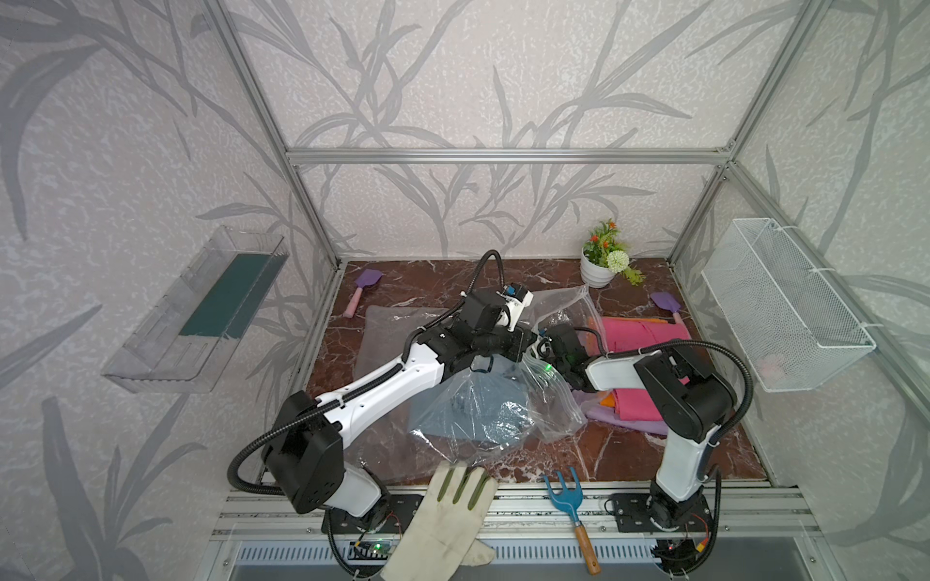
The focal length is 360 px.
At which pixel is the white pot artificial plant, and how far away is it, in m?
(604, 254), 1.030 m
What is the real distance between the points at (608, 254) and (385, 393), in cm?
78.0
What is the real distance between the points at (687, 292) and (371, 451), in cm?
107.6
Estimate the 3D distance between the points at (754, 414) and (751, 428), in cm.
3.9
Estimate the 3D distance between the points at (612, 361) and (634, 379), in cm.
6.6
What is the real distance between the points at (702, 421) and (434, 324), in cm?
43.5
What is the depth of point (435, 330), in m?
0.598
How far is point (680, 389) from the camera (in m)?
0.517
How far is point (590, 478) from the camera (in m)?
0.799
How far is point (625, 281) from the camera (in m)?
1.068
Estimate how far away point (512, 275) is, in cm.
119.0
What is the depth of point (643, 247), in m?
1.250
